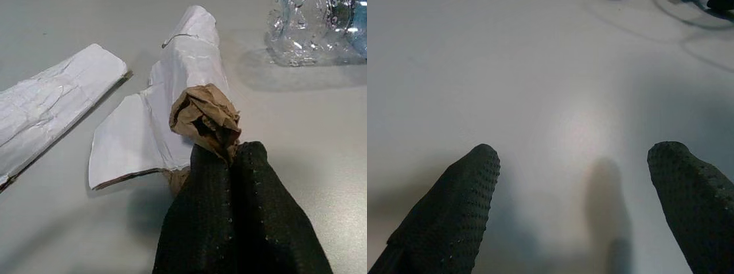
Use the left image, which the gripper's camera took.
**check: width of the crumpled brown paper wad at pixel 205,115 < 0.012 metres? Yes or no?**
no

**What is the depth value of the crumpled brown paper wad at pixel 205,115, in m?**
roughly 0.081 metres

